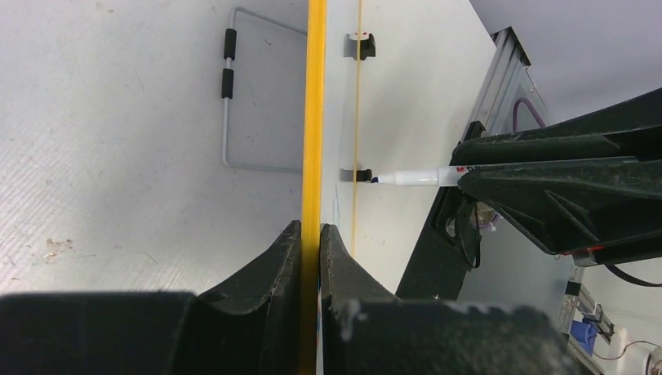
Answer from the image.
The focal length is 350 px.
* **depth reading for the surface at (484, 252):** 59.4 cm.
* **camera-nearest of the surface at (398, 339) and the surface at (19, 240):** The surface at (398, 339).
* **the surface at (484, 252)–the surface at (404, 169) distance:** 23.6 cm.
* **lens-to-surface at (188, 305) distance:** 3.3 cm.
* **the surface at (398, 339) distance from the surface at (188, 305):** 2.0 cm.
* **camera proximity the surface at (404, 169) vs the surface at (578, 69):** The surface at (404, 169).
* **distance camera to the surface at (654, 122):** 15.6 cm.
